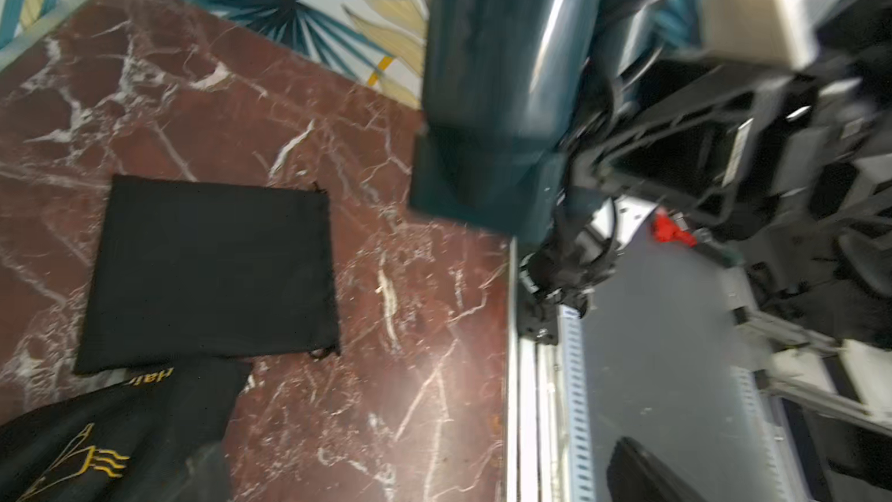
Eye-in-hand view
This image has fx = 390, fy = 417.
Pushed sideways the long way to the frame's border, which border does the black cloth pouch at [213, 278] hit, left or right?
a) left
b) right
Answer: b) right
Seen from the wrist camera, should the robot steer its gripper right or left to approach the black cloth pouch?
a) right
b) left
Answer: b) left
